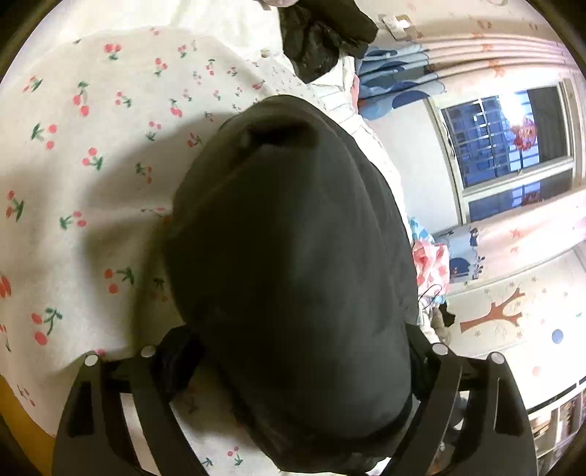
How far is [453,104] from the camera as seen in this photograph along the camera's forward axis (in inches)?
34.94

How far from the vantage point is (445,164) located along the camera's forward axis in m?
1.029

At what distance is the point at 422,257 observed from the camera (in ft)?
3.004

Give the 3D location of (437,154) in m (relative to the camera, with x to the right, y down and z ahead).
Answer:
(0.809, -0.522, 1.012)

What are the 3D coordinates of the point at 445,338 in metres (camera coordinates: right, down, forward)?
(0.800, 0.486, 0.923)

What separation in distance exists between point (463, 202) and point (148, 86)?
1617 mm

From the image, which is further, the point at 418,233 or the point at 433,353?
the point at 418,233

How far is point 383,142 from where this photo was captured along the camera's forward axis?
106.3 cm

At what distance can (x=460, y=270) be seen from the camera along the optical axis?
4.146ft

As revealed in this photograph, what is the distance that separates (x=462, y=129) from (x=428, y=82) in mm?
508

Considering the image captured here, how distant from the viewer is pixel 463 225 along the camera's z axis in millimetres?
1186

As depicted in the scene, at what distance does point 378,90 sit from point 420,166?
51.1 centimetres

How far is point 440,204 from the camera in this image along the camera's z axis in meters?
1.183

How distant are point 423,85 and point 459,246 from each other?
3.287ft

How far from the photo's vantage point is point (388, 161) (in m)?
1.002

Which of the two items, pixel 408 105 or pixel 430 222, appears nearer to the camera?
pixel 408 105

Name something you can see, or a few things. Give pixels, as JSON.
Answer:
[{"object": "black garment", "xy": [293, 264]}]

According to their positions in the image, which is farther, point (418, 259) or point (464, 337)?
point (464, 337)
